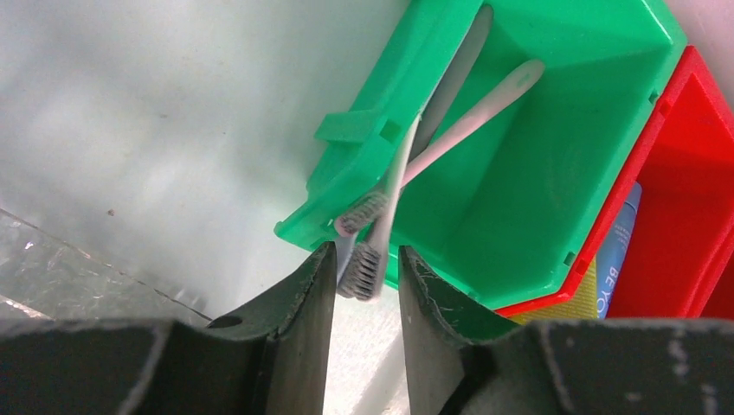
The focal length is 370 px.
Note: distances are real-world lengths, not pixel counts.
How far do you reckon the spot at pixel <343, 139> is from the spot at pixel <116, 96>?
0.102 m
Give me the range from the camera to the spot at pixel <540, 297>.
0.187 m
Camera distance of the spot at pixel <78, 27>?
0.150 m
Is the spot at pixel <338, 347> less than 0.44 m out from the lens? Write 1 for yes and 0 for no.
1
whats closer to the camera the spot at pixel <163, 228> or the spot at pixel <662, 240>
the spot at pixel <163, 228>
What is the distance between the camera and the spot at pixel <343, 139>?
0.150 m
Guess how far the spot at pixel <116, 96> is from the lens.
0.159 m
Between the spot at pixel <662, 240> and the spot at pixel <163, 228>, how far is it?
0.308 m
